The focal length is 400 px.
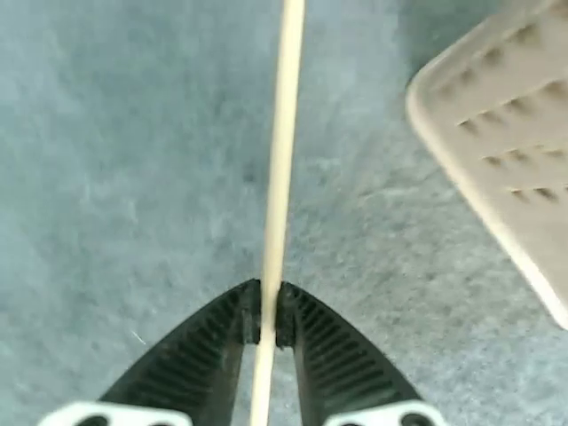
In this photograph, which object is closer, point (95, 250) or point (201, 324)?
point (201, 324)

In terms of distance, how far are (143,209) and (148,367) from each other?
0.103 metres

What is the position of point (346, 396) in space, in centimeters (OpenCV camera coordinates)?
(1.1, 3.7, 8.2)

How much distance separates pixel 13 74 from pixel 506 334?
0.247 m

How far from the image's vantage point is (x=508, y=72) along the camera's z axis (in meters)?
0.111

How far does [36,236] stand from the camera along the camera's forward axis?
6.90 inches

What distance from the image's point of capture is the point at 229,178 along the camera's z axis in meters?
0.177

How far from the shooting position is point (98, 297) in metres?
0.177

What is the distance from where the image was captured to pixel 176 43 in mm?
173

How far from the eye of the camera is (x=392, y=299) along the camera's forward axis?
0.183m

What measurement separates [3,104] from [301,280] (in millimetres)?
150

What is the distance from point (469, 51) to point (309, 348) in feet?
0.343

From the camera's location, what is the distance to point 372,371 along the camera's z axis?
0.089 m

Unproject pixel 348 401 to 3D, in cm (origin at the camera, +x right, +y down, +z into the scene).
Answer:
(1.1, 3.8, 8.0)

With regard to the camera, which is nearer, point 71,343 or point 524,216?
point 524,216

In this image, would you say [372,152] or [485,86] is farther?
[372,152]

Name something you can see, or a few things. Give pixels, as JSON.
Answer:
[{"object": "chopstick", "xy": [281, 133]}]

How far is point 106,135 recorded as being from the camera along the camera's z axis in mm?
174
